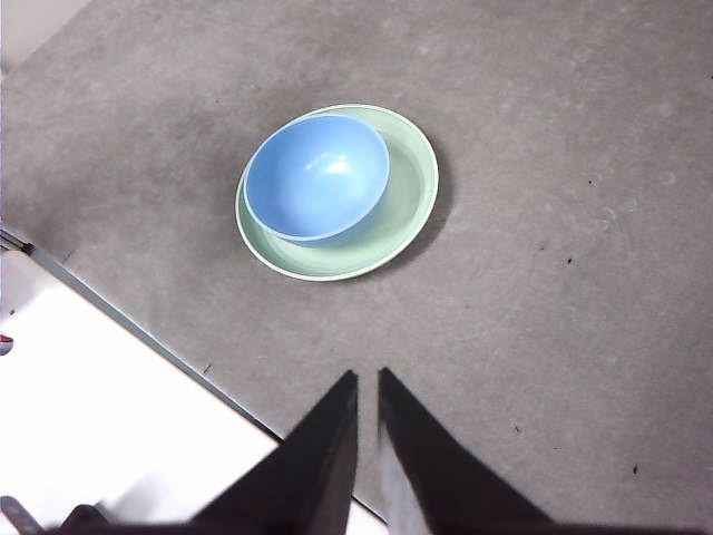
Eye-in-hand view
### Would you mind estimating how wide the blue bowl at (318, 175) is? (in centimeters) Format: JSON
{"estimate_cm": 13.1}

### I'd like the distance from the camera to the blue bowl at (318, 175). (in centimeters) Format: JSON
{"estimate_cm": 50.1}

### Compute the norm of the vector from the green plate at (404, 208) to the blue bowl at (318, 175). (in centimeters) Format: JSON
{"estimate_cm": 9.7}

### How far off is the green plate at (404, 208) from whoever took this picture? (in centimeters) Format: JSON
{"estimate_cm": 47.1}

